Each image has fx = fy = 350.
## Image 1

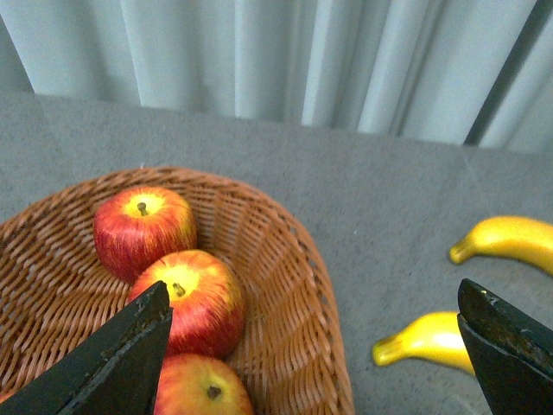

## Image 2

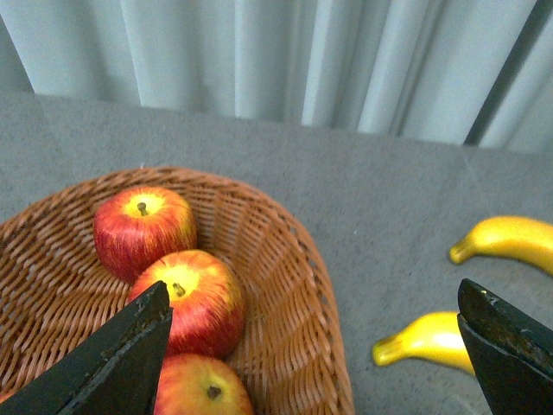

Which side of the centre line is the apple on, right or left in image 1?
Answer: Left
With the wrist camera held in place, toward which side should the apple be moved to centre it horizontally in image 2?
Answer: Right
